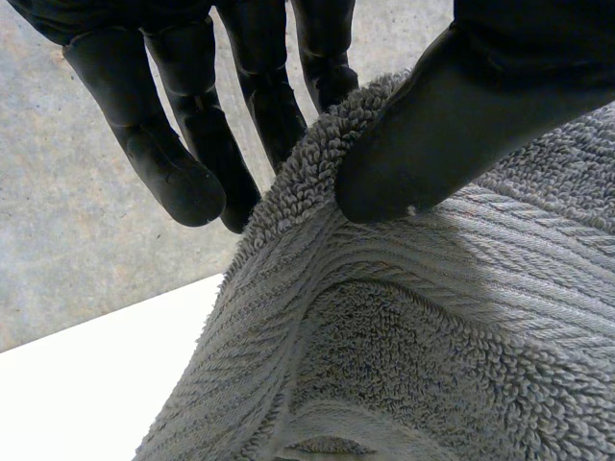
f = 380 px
From the camera, how far is pixel 79,93 (centimetres)? -> 58.0 centimeters
From this vantage point, how far off is pixel 41,446 (centimetres)? -> 33.7 centimeters
Could you estimate how far pixel 204,291 is from the camera (centimetres)? -> 62.2 centimeters
How far off is pixel 90,237 from whoever took this picture (centimetres)? -> 61.8 centimeters
If I'm looking through this camera, how far away is pixel 66,91 (centimetres)? -> 57.5 centimeters
